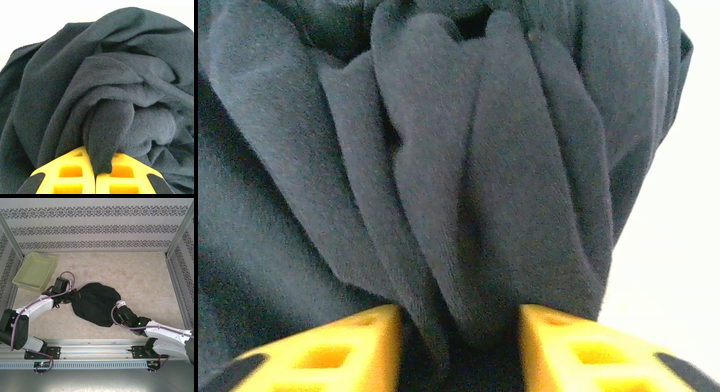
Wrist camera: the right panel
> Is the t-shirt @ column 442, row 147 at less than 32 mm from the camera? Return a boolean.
false
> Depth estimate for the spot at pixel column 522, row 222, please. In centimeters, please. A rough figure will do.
8 cm
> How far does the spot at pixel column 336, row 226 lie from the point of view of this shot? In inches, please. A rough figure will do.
3 in
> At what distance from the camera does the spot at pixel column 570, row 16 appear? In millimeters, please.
76 mm
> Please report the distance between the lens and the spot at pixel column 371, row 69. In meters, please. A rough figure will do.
0.07 m
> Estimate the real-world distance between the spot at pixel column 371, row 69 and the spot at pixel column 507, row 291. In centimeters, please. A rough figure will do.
6 cm
